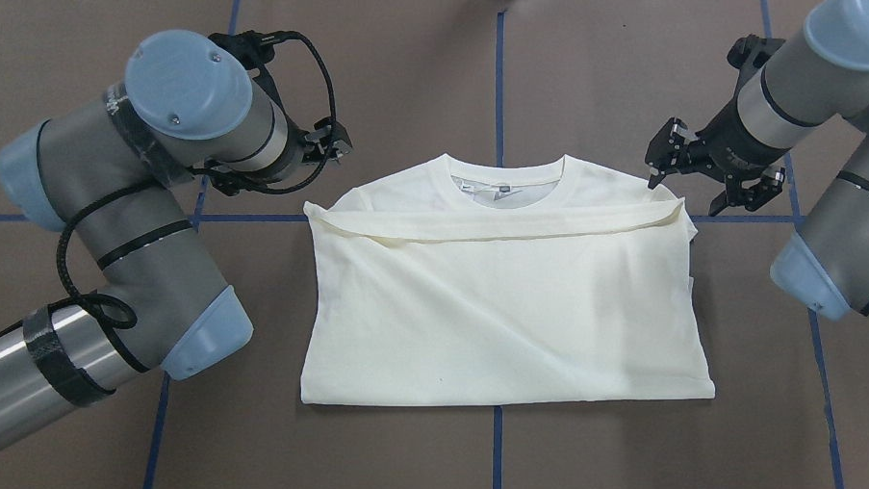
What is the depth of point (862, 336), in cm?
84.8
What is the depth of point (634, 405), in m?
0.812
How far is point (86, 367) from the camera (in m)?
0.499
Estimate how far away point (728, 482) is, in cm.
78.5
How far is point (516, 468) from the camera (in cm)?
78.6
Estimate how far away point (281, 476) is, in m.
0.780
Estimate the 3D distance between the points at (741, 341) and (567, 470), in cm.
27.4
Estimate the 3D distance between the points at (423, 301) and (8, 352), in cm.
42.8
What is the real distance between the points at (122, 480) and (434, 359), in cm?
38.0
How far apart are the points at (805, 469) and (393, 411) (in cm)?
49.1
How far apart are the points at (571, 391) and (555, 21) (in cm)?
57.9
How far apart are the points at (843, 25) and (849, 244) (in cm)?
17.1
